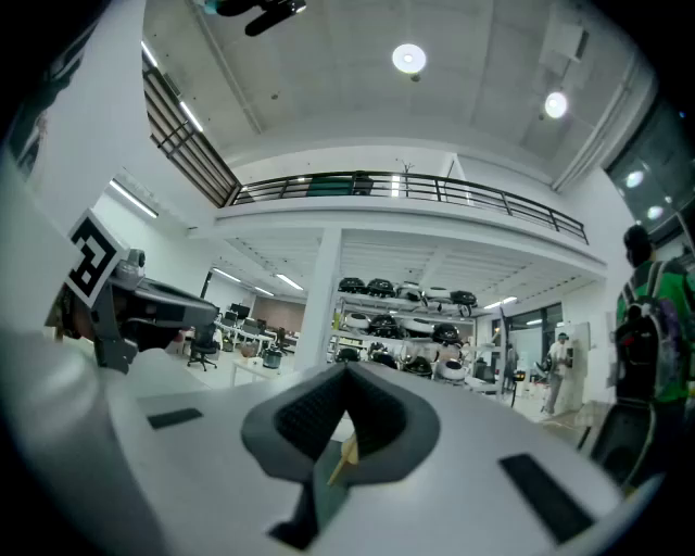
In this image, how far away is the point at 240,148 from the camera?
126.84 inches

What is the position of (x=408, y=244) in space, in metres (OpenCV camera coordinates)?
(0.974, -0.562, 2.494)

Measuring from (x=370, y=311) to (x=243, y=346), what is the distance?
184.2cm

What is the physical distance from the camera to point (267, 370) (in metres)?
1.859

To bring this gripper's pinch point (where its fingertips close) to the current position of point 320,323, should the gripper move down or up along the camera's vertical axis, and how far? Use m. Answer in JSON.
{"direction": "down", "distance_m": 0.383}

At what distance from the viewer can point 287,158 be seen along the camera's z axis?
344.9 cm

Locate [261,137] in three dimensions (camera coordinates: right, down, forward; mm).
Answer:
(-2126, -3506, 2983)

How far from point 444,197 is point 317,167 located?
311.8 cm

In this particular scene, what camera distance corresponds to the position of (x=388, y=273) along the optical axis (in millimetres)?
3576

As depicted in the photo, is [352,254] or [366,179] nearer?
[366,179]

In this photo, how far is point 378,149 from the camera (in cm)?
302.0

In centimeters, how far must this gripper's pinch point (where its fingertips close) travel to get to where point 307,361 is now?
163.5

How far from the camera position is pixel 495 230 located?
163.7 centimetres

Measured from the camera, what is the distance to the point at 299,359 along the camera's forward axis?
4.981 ft

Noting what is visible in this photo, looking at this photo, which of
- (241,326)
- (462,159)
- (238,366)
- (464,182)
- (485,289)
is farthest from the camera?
(241,326)

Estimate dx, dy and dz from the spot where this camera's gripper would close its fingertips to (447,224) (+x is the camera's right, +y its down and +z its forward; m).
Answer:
(1.229, -0.735, 1.657)

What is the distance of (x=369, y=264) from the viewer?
3.377 m

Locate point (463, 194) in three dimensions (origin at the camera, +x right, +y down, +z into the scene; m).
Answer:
(1.866, -1.379, 2.156)

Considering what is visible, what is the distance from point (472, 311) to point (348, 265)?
258.9cm

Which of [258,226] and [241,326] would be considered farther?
[241,326]

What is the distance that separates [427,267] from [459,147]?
2.685 meters

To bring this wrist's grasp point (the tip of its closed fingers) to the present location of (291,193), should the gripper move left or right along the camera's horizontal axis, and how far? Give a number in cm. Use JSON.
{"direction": "left", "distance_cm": 98.6}

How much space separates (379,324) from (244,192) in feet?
11.936

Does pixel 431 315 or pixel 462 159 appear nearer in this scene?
pixel 431 315

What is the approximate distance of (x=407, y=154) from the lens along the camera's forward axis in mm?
2995

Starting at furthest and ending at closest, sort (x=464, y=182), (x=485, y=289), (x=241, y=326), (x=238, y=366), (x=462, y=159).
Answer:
(x=241, y=326)
(x=485, y=289)
(x=462, y=159)
(x=464, y=182)
(x=238, y=366)

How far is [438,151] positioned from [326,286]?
3.726 m
